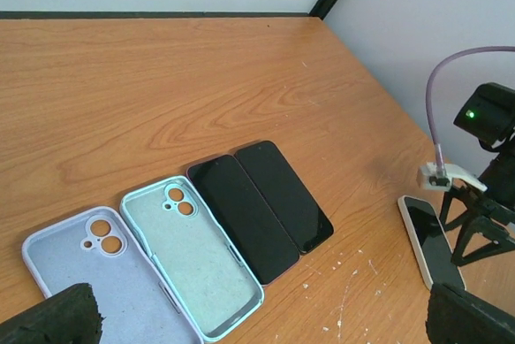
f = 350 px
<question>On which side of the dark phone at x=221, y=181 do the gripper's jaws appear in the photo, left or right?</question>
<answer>right</answer>
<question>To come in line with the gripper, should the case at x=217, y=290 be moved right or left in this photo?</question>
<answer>right</answer>
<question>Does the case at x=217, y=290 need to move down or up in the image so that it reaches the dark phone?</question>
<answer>up</answer>
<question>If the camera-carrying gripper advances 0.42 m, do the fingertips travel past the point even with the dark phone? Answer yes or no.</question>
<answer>yes</answer>
